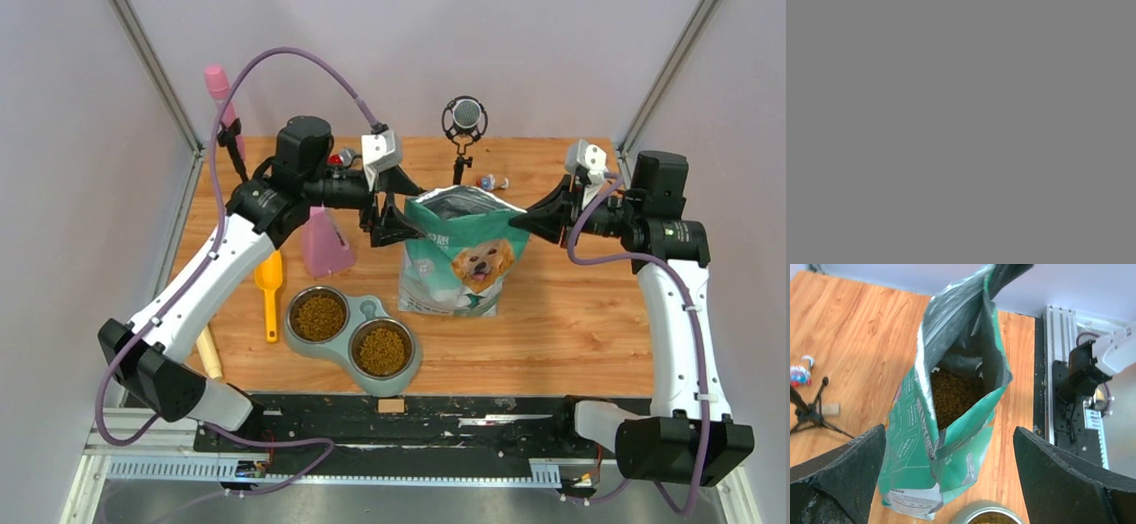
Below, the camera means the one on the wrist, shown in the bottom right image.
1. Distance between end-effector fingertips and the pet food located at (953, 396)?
Roughly 203 mm.
